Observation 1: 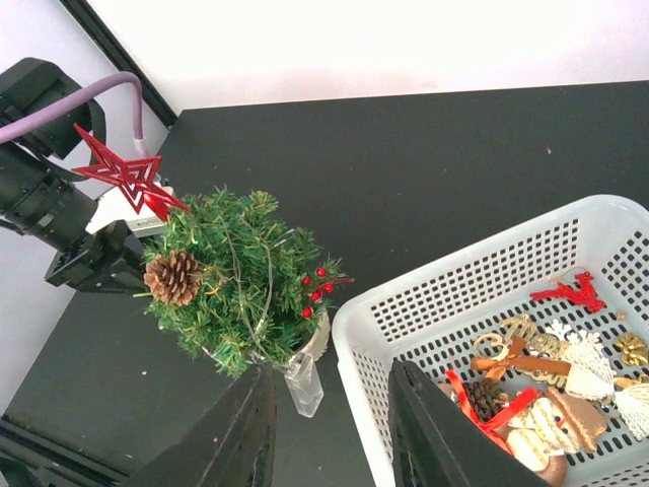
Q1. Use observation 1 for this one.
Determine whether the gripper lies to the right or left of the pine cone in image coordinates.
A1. right

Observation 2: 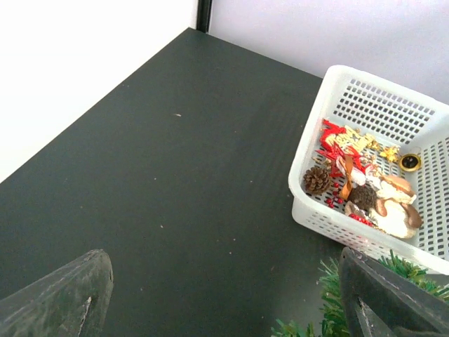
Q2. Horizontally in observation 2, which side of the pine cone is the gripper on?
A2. left

